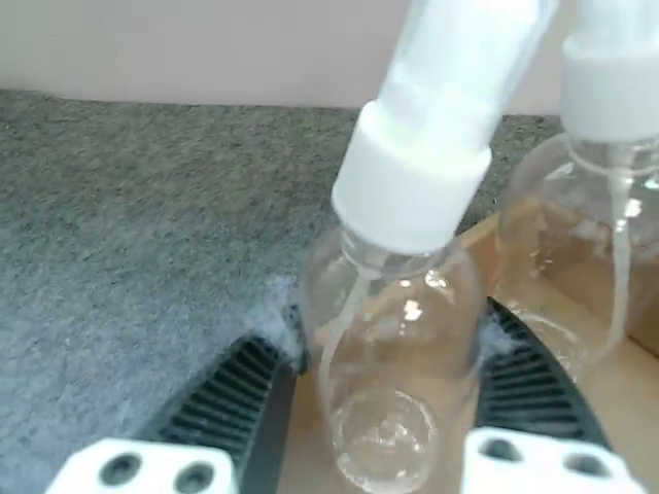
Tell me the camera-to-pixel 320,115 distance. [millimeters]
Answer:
Approximately 273 mm.
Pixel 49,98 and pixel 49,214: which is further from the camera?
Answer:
Pixel 49,98.
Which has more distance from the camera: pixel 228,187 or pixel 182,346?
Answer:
Pixel 228,187.
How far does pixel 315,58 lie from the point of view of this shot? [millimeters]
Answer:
Approximately 296 mm.
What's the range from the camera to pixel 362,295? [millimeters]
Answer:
Approximately 96 mm.
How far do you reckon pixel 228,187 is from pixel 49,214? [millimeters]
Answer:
Approximately 100 mm.
